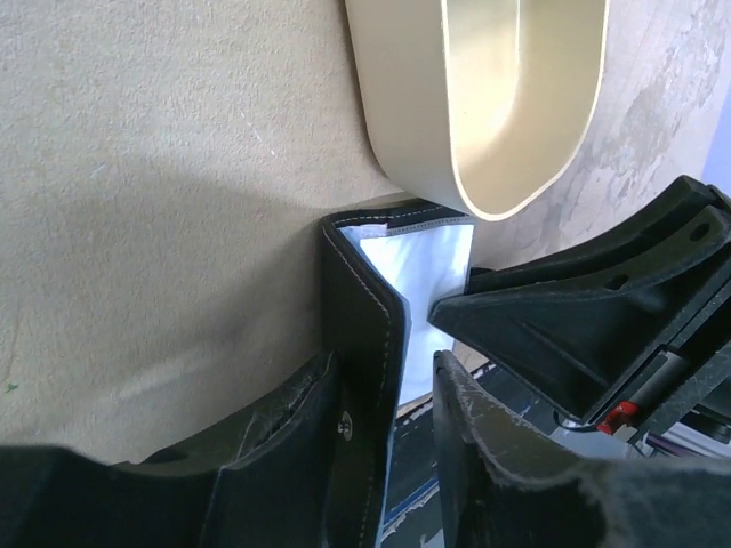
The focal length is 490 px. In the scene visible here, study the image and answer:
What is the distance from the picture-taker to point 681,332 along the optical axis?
168mm

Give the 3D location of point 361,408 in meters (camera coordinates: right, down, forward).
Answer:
(-0.001, 0.038, 0.141)

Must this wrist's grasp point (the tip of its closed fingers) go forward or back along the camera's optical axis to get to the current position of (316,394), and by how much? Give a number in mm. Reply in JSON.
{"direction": "back", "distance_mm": 43}

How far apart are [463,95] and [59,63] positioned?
0.144 metres

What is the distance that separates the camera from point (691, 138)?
0.484 metres

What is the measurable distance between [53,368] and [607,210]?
371mm

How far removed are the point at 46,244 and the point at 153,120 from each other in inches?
1.52

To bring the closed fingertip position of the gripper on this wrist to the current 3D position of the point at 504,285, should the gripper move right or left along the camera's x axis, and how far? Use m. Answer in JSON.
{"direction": "right", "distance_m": 0.057}

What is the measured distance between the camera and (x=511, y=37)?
0.209 meters

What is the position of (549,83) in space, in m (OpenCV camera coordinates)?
(0.078, -0.081, 0.201)

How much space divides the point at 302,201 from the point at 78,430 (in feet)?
0.302

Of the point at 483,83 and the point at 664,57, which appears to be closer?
the point at 483,83

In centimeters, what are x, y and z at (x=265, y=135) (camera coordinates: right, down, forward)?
(-2.9, -4.1, 15.0)

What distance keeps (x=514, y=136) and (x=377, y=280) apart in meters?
0.118

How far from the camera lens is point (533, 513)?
0.040m

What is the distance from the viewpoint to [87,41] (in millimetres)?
113

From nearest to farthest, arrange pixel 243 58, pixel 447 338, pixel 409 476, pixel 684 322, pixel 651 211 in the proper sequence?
pixel 243 58 < pixel 684 322 < pixel 651 211 < pixel 447 338 < pixel 409 476

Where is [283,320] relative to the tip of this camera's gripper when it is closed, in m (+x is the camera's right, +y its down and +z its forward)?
(-0.035, -0.010, 0.030)

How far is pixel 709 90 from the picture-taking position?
0.477 metres

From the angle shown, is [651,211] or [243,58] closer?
[243,58]

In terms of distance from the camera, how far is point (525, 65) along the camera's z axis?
208mm

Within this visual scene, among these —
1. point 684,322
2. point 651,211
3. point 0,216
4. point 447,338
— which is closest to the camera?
point 0,216

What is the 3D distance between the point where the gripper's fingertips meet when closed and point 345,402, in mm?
19

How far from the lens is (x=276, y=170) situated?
0.512 feet

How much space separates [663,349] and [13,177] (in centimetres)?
20.1

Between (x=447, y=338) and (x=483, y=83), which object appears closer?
(x=483, y=83)

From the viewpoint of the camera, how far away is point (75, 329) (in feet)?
0.430
